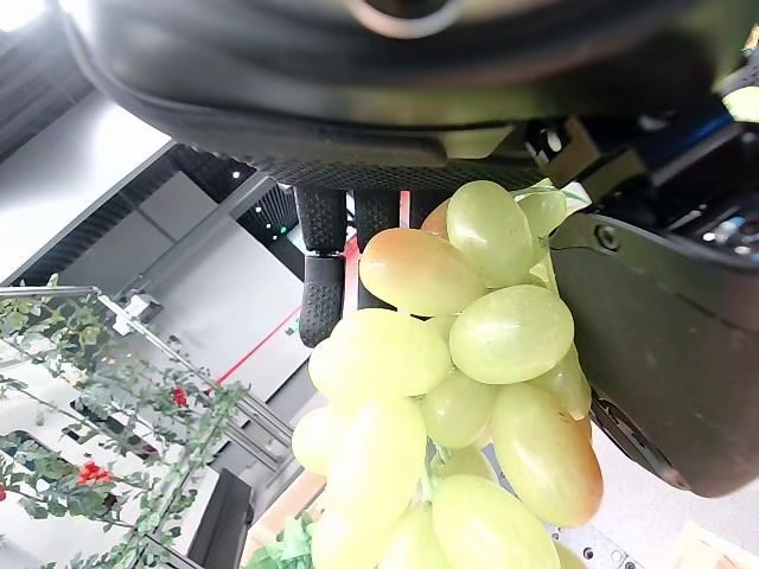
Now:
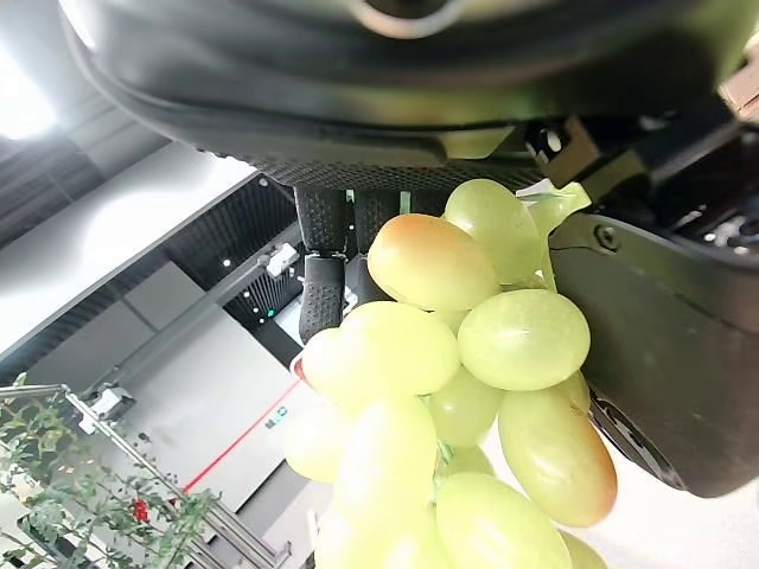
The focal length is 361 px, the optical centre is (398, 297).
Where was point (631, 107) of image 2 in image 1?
on the gripper
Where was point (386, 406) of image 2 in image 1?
moved
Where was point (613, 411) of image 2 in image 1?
on the gripper
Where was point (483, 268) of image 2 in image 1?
moved
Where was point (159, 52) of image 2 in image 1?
on the gripper
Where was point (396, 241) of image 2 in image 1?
moved
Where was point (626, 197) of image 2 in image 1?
on the gripper
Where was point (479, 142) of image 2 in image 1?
on the gripper
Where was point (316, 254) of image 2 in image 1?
on the gripper
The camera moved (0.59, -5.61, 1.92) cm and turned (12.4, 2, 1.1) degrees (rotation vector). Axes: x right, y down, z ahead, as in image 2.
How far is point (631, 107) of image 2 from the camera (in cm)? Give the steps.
In image 1: it moves with the camera, so can't triangulate
Estimated depth ≈ 5.0 cm
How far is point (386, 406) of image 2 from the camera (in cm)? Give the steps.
In image 1: it moved, so can't triangulate
Estimated depth ≈ 7.6 cm
